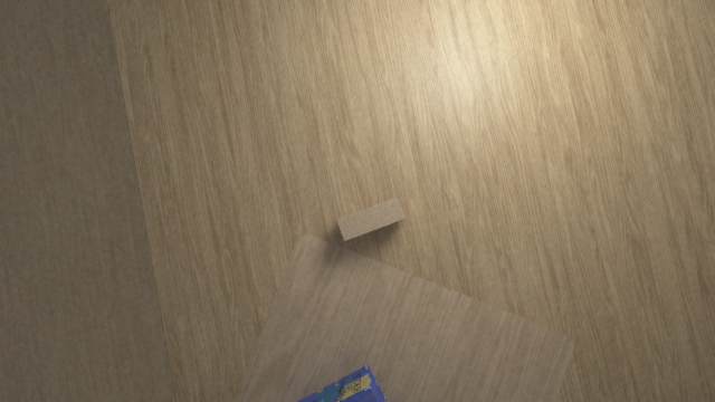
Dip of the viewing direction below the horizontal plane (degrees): 86
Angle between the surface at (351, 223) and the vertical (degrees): 90
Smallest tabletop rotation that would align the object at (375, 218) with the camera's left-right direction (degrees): 20
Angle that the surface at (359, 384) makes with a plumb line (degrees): 1
